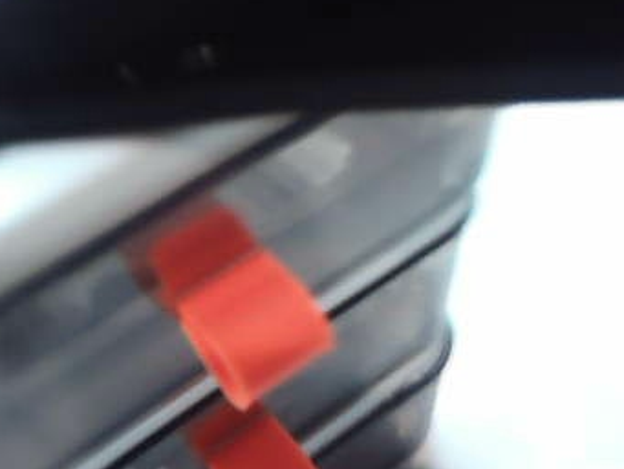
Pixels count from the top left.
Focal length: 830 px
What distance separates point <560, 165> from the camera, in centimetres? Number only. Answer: 29.8
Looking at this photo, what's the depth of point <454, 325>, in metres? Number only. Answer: 0.261
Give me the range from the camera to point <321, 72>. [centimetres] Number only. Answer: 8.4
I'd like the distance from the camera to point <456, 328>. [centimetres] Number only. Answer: 25.9
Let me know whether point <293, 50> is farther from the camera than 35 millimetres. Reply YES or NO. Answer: YES
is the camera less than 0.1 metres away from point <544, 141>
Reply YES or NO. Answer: NO
